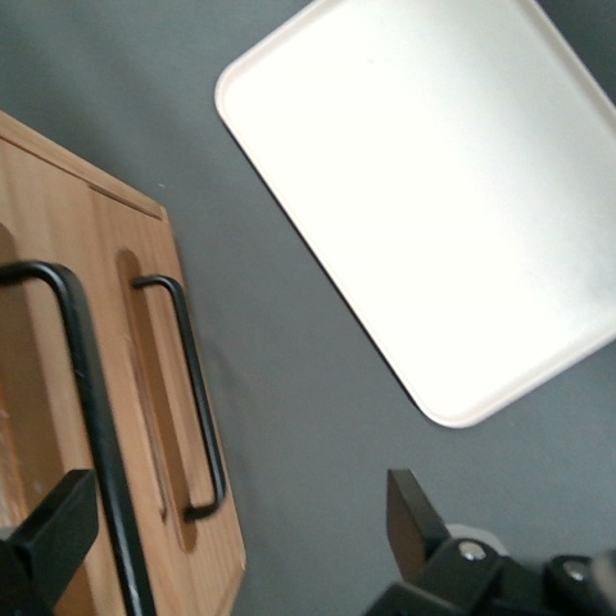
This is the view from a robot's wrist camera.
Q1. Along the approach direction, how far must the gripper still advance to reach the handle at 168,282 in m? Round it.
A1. The forward distance from the fingertips along the gripper's pointing direction to the handle at 168,282 is 0.20m.

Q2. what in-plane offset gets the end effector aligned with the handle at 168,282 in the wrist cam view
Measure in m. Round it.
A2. Aiming the tool tip at the handle at 168,282 without moving forward requires 0.06m left and 0.05m up.

